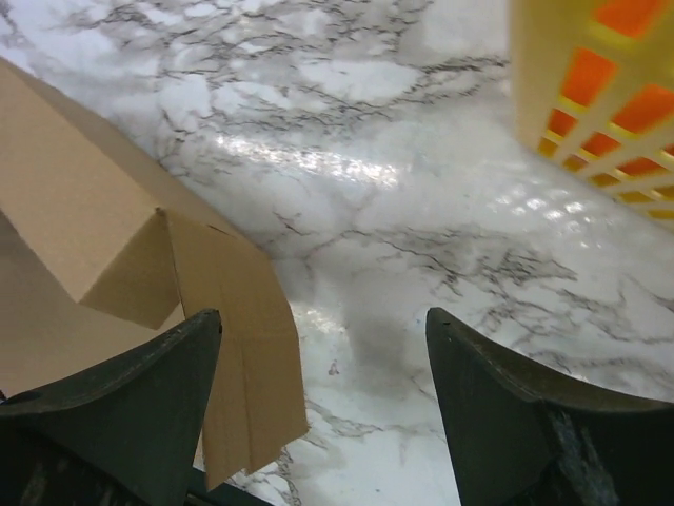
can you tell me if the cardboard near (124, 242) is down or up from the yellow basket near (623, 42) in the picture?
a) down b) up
a) down
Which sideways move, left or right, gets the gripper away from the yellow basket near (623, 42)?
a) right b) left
b) left
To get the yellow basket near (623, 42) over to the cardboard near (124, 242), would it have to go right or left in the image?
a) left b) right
a) left
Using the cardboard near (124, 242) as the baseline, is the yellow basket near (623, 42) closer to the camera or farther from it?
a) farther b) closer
b) closer
